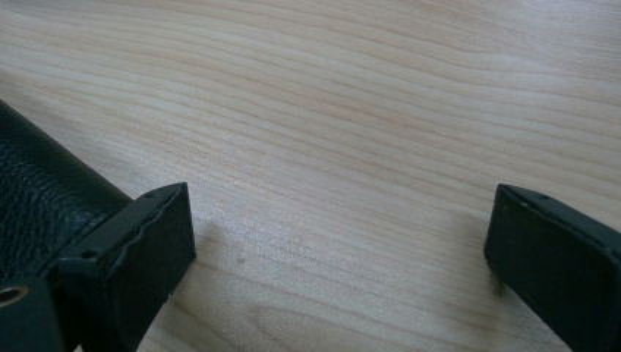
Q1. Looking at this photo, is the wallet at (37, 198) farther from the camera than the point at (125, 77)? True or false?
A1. false

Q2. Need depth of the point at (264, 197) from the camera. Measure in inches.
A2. 4.2 inches

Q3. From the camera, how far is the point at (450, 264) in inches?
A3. 3.7 inches

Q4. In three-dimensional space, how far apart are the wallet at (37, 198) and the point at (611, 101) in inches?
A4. 7.8 inches

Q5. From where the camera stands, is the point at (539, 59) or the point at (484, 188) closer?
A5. the point at (484, 188)

